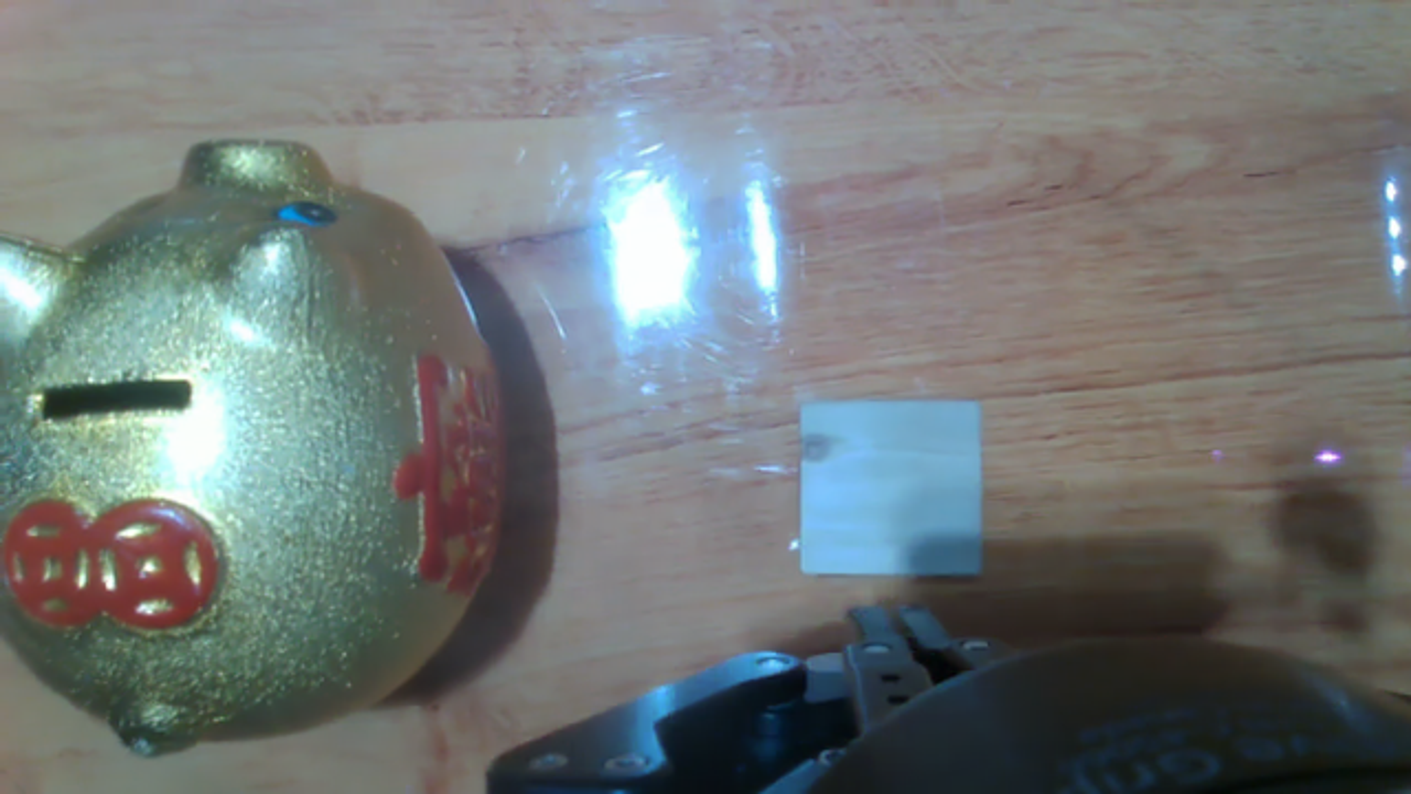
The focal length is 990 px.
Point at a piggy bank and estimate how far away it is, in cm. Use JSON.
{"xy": [252, 484], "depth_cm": 22.3}
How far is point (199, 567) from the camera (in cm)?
22.0
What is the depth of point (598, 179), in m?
0.332
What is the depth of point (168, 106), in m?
0.345
